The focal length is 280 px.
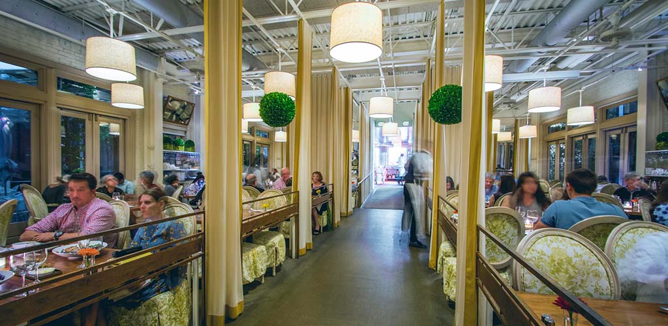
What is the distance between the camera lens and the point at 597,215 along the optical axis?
2.39m

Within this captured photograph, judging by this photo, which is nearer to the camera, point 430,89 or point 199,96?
point 430,89

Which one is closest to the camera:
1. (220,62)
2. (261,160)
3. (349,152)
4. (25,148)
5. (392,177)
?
(220,62)

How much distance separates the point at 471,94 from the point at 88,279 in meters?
2.87

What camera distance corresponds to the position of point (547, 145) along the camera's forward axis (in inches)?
432

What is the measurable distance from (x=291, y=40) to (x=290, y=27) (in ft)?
3.64

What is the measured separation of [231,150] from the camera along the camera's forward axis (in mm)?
2656

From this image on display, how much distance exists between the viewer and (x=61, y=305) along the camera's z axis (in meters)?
1.47

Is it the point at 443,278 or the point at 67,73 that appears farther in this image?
the point at 67,73

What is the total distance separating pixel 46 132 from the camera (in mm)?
5000

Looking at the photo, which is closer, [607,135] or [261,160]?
[607,135]

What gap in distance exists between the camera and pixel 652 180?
5840 mm

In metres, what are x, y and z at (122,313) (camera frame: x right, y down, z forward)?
(-1.51, 1.08, 2.00)

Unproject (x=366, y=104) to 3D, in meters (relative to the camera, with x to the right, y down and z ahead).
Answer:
(1.41, -2.55, 12.18)

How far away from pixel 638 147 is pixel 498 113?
760 centimetres

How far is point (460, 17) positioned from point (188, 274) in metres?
6.14

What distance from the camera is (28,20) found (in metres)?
4.22

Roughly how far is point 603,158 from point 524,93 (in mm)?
3197

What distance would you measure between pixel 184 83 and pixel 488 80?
23.4 feet

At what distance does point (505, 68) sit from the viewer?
301 inches

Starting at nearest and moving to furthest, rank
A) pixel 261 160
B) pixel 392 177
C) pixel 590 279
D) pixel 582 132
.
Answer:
1. pixel 590 279
2. pixel 582 132
3. pixel 261 160
4. pixel 392 177

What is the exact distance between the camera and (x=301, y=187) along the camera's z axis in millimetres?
4508

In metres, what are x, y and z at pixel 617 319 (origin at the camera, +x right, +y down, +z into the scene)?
(1.34, 0.74, 1.32)
